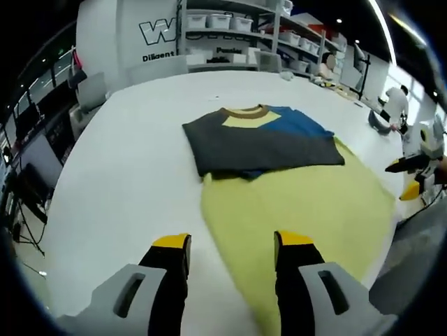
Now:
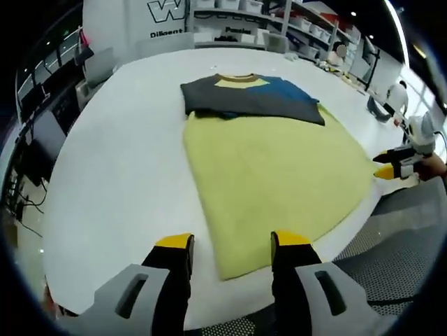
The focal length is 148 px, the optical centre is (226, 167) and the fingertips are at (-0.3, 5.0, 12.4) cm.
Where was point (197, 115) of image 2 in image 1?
[214, 177]
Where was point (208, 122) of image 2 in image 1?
[229, 186]
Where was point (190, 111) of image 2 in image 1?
[205, 172]
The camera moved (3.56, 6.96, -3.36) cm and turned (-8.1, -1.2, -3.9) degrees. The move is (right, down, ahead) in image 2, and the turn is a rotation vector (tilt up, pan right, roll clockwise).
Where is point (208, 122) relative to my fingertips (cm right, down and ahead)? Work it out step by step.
In image 1: (229, 186)
Lens distortion: small
Corrected for the turn = (229, 186) rotated by (8.1, 1.2, 3.9) degrees = (231, 165)
Disparity in y = 165 − 122 = 43 px
Pixels from centre = 165 − 167 = -2 px
Depth = (focal length × move down − pixels from centre × move ahead) ÷ disparity = (148 × 6.96 − (-2) × (-3.36)) ÷ 43 = (1030.08 − 6.72) ÷ 43 = 1023.36 ÷ 43 = 23.8 cm
Right of the camera ≈ -3.0 cm
Down from the camera ≈ -7.4 cm
From the fingertips = (right, down, depth) − fingertips = (-3.0, -7.4, 23.8) − (-0.3, 5.0, 12.4) = (-2.7, -12.4, 11.4) cm
Is that point where the fingertips would close? no
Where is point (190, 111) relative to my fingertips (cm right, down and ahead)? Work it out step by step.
In image 1: (205, 172)
Lens distortion: too large to triangulate
Depth by eye ≈ 23.5 cm
Right of the camera ≈ -6.2 cm
Down from the camera ≈ -9.5 cm
From the fingertips = (right, down, depth) − fingertips = (-6.2, -9.5, 23.5) − (-0.3, 5.0, 12.4) = (-5.9, -14.5, 11.1) cm
Is that point where the fingertips would close? no
